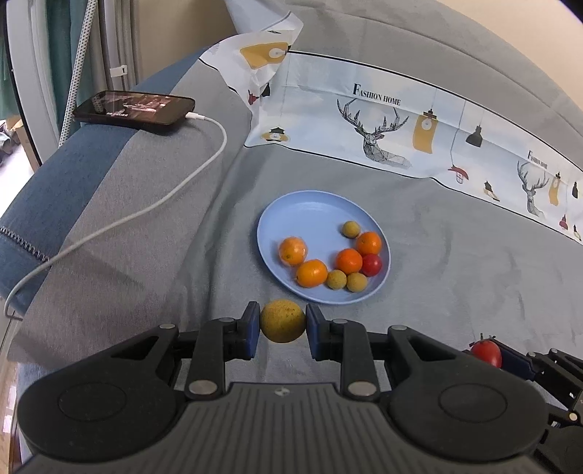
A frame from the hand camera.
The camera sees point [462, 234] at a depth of 0.471 meters.
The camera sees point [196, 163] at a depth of 0.270 meters.
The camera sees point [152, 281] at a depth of 0.197 meters.
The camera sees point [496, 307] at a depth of 0.368 meters.
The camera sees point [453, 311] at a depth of 0.358 meters.
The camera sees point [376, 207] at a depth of 0.475 meters.
